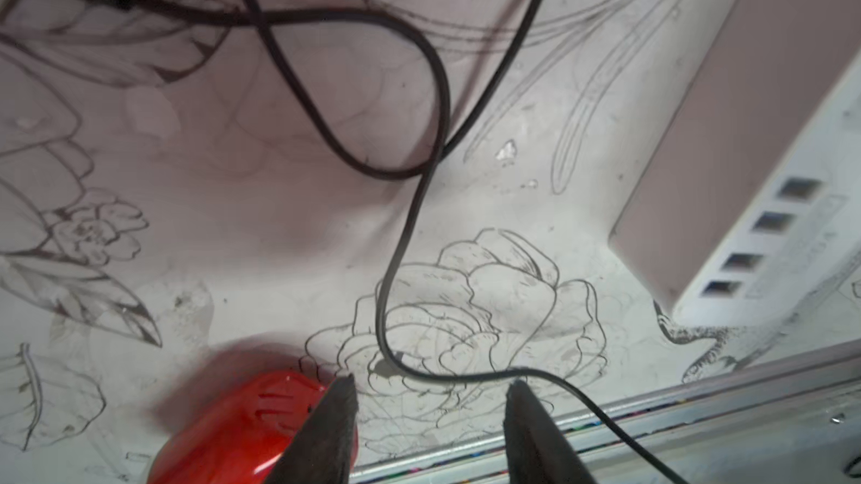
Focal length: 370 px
up/down in my cam frame to face the white power strip
A: up
B: down
A
